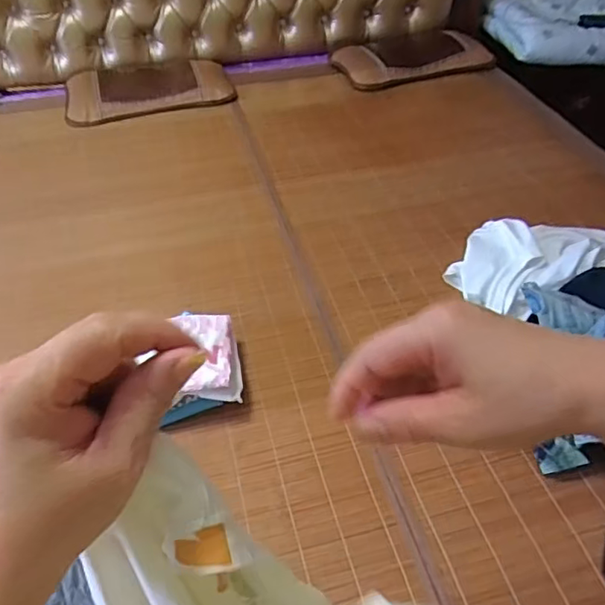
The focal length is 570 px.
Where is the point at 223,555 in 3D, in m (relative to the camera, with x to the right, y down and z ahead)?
(-0.032, 0.103, 0.233)

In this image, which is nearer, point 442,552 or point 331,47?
point 442,552

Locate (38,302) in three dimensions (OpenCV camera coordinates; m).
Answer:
(-0.514, 0.001, 1.110)

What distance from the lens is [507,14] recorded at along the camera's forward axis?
1780mm

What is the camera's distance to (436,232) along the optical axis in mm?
1219

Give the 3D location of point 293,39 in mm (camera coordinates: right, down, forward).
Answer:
(-30, -832, 1809)

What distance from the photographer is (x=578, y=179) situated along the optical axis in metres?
1.318

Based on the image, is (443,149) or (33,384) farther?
(443,149)

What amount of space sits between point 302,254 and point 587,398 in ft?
3.122

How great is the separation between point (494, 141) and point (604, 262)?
0.529m

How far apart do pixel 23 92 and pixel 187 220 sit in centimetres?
90.3

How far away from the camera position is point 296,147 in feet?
4.887

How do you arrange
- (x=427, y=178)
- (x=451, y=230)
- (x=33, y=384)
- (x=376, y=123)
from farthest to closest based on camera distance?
(x=376, y=123) > (x=427, y=178) > (x=451, y=230) > (x=33, y=384)

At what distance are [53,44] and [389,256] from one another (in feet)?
4.092

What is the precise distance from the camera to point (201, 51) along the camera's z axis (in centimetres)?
178.5

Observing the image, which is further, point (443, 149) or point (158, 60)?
point (158, 60)

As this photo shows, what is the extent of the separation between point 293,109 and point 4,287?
92.3 cm

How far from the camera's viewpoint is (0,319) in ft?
3.535

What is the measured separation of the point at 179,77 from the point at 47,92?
1.325ft

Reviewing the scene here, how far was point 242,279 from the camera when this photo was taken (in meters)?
1.133

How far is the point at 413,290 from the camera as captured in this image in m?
1.096

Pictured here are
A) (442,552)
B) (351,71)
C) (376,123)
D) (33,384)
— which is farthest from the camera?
(351,71)

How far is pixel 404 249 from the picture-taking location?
1.178 metres
